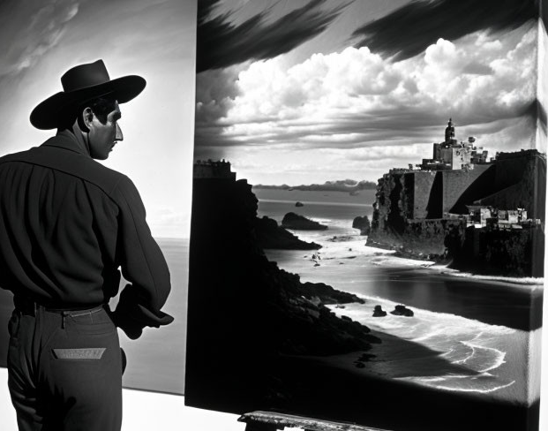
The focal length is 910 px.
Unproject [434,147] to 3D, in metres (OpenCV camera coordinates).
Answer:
(0.67, -0.29, 3.81)

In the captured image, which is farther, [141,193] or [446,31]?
[141,193]

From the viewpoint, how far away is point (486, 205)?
3.69 metres

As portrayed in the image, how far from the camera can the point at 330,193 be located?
4109 millimetres

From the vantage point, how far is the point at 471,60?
369cm

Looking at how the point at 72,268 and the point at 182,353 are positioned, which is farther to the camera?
the point at 182,353

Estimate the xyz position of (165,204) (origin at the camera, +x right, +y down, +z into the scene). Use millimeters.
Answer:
(-565, -58, 4788)

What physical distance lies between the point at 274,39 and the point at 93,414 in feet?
6.93

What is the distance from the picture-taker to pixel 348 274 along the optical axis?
13.3 feet

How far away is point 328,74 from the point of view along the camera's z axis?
4087 mm

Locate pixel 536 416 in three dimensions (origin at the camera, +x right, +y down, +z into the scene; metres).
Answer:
(1.04, 0.80, 3.61)

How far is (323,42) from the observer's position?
4075 mm

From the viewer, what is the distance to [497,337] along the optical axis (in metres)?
3.65

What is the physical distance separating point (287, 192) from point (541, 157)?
1.20 meters

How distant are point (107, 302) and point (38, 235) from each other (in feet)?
1.02

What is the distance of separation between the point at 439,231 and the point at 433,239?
0.04 metres

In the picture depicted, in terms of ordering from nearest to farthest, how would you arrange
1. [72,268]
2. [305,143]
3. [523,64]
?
1. [72,268]
2. [523,64]
3. [305,143]

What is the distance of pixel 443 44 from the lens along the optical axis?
3.77m

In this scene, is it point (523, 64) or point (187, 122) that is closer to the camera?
point (523, 64)

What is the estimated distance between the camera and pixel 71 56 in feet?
16.6

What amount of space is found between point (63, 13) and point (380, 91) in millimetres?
2063

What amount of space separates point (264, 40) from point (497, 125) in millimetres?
1228

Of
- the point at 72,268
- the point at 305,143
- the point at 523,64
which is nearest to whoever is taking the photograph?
the point at 72,268
